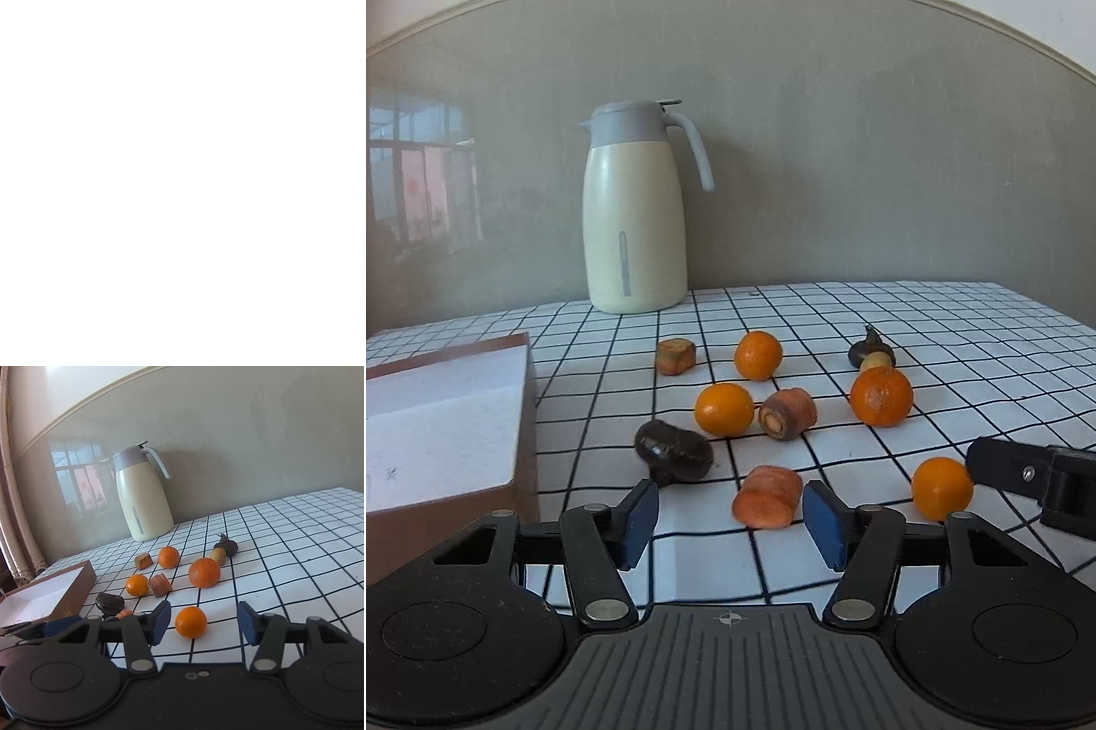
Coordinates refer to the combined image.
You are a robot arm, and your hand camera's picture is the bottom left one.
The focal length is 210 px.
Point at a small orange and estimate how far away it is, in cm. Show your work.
Location: (191, 621)
Edge pixels: (183, 608), (198, 637)
Size in pixels = sqrt((198 - 183)^2 + (637 - 608)^2) = 33 px
True size: about 3.1 cm
Depth = focal length * true size / size in pixels = 210 * 3.1 / 33 = 19.7 cm
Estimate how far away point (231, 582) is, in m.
0.267
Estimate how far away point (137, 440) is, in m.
0.562
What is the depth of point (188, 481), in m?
0.608
